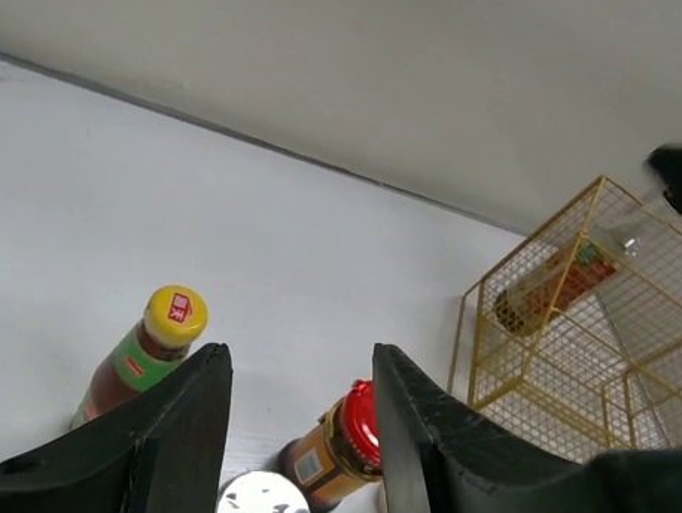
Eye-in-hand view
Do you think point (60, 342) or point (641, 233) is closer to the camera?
Point (60, 342)
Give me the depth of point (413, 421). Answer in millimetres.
90 millimetres
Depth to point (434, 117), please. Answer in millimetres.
802 millimetres
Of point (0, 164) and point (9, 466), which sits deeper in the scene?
Point (0, 164)
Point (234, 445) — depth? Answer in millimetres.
481 millimetres
